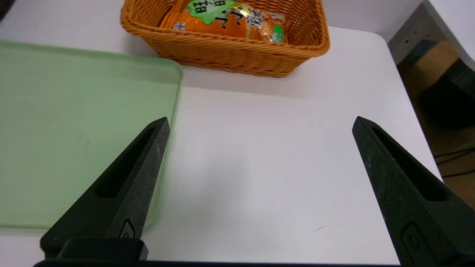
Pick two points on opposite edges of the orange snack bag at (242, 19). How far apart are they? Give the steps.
Physical span ≈ 16.4 cm
Edge pixels: (181, 12), (283, 25)
Apparent span = √((283 - 181)² + (25 - 12)²) = 103 px
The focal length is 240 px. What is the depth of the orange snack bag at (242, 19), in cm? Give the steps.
Distance from the camera = focal length · physical span / apparent span = 240 · 16.4 / 103 = 38.2 cm
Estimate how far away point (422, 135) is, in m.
0.394
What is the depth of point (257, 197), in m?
0.310
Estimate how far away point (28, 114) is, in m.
0.324
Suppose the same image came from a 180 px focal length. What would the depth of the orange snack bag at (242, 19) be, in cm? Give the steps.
Distance from the camera = focal length · physical span / apparent span = 180 · 16.4 / 103 = 28.7 cm
